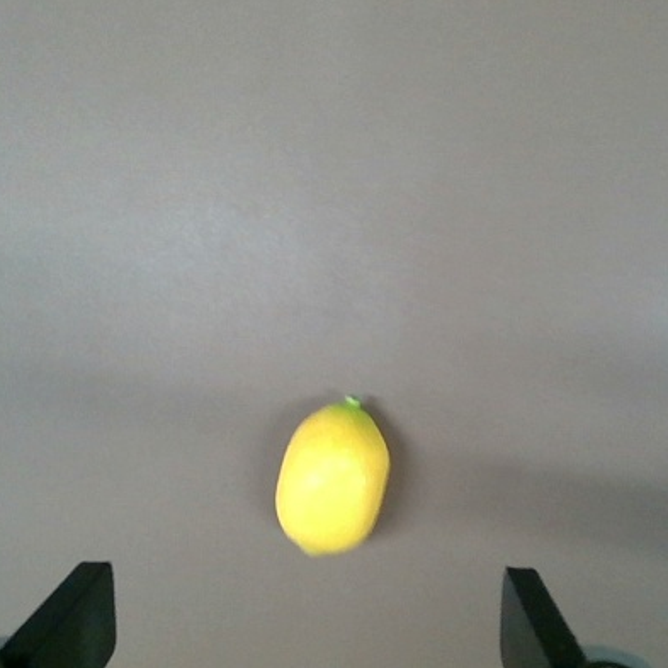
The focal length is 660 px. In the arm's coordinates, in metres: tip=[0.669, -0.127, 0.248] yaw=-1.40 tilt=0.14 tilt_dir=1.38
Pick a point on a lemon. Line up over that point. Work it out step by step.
Lemon: at (335, 466)
Where the gripper would land: (381, 449)
Offset right in the picture: about -0.023 m
Offset up in the picture: about -0.006 m
Picture right, in the arm's axes = (cos(yaw), sin(yaw)) = (cos(-1.40), sin(-1.40)) = (0.170, -0.985)
Picture up, in the arm's axes = (-sin(yaw), cos(yaw)) = (0.985, 0.170)
Move = offset right * picture right + offset up * picture up = -0.023 * (0.170, -0.985) + (-0.006) * (0.985, 0.170) = (-0.010, 0.022) m
Goal = tip + move = (0.669, -0.127) + (-0.010, 0.022) = (0.659, -0.105) m
Length of the move = sqrt((-0.010)^2 + 0.022^2) = 0.024 m
Lined up already (within 0.02 m)? 0.024 >= 0.02, so no
